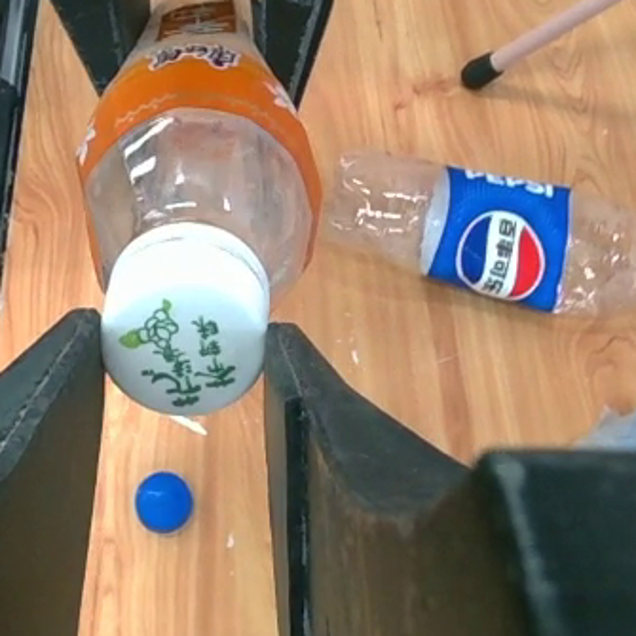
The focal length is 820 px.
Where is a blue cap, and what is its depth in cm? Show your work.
Pixel: (166, 502)
Edge pixels: (164, 471), (164, 532)
Size in pixels = 532 - 471 = 61 px
Real size ≈ 3.0 cm
Distance from the camera = focal length * real size / size in pixels = 820 * 3.0 / 61 = 40.3 cm
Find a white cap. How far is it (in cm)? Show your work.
Pixel: (187, 287)
Edge pixels: (186, 223), (186, 414)
Size in pixels = 414 - 223 = 191 px
Real size ≈ 3.4 cm
Distance from the camera = focal length * real size / size in pixels = 820 * 3.4 / 191 = 14.6 cm
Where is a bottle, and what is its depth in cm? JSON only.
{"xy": [198, 173], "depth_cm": 16.0}
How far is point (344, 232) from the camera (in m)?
0.475
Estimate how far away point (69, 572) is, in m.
0.116
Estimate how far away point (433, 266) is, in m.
0.467
